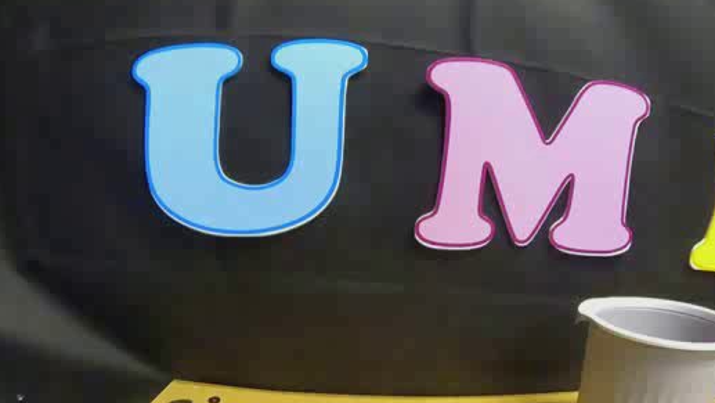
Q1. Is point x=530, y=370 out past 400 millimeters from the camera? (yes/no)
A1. yes

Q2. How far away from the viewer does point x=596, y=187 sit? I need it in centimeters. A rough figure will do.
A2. 59 centimeters

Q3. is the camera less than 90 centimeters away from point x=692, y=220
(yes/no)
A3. yes

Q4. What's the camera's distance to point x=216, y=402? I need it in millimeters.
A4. 629 millimeters

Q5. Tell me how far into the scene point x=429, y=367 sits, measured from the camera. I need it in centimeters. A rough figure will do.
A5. 65 centimeters

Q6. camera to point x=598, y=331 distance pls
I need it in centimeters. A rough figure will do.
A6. 43 centimeters

